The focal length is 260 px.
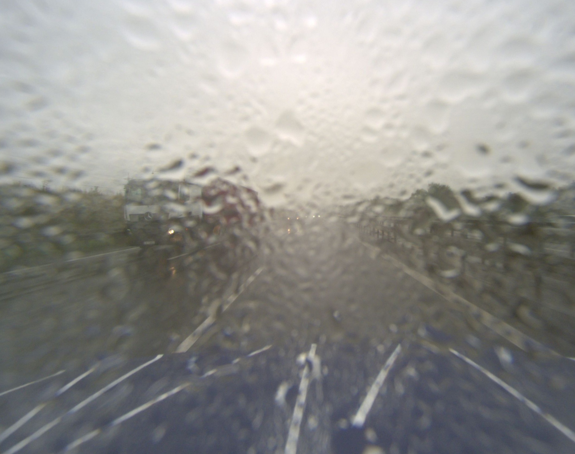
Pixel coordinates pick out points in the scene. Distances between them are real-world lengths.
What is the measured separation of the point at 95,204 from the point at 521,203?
172ft

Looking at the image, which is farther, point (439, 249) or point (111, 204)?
point (111, 204)

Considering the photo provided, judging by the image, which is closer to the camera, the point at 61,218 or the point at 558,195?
the point at 61,218

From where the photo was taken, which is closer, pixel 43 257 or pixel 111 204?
pixel 43 257

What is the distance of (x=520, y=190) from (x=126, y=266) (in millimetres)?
47271

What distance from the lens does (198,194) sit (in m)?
14.0

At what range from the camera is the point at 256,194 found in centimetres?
2672

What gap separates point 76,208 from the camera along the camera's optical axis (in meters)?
20.8

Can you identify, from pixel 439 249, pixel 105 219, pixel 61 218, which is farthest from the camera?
pixel 105 219

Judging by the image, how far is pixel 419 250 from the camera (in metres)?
10.2

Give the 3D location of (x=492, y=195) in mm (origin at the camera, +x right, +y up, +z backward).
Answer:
(36003, 5382, -41041)

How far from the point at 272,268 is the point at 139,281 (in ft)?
11.2

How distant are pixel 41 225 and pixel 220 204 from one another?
10.7 m

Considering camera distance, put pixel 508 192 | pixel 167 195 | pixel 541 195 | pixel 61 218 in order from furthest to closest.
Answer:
1. pixel 508 192
2. pixel 541 195
3. pixel 61 218
4. pixel 167 195

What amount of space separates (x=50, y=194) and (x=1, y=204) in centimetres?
622

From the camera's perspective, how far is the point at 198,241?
1391 cm

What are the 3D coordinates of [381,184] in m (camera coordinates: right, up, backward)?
(1.18, 0.53, -3.08)

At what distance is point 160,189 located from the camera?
1349 centimetres

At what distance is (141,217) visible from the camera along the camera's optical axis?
12.2m

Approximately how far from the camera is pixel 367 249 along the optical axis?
10840 millimetres

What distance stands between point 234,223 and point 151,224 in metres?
6.31

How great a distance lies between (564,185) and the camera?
1060 inches

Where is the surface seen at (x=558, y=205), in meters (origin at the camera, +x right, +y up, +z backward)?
(34.26, 2.64, -28.75)
